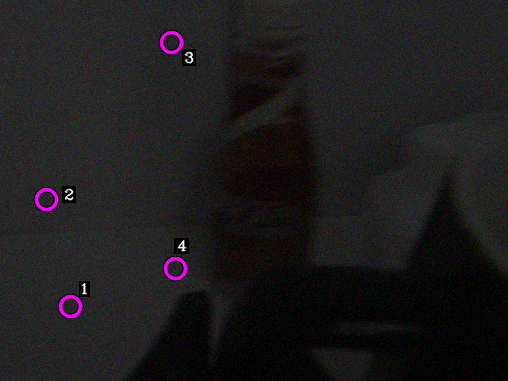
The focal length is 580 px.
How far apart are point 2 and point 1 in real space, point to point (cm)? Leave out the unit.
8.1
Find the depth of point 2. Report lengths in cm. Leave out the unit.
34.4
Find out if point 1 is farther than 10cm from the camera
Yes.
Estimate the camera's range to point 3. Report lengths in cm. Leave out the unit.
32.0
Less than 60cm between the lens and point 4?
Yes.
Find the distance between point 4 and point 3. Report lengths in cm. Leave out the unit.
12.8
